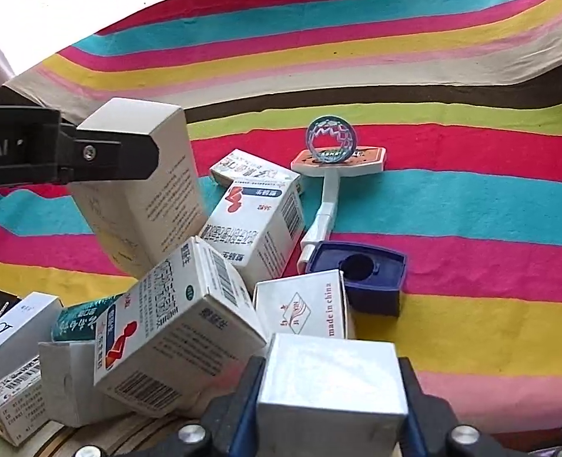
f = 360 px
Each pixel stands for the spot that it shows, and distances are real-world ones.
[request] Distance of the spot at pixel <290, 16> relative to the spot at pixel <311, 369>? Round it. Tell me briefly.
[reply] Roughly 56 cm.
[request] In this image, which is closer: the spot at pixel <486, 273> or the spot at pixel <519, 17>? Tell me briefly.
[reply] The spot at pixel <486, 273>, I think.
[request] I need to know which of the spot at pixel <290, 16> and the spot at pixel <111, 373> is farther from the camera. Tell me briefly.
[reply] The spot at pixel <290, 16>.
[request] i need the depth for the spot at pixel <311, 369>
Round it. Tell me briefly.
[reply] It's about 9 cm away.
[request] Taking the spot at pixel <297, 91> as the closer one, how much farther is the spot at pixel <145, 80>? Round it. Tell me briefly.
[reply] That's about 15 cm.
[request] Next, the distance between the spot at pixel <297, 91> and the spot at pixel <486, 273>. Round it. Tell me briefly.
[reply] About 30 cm, straight-line.
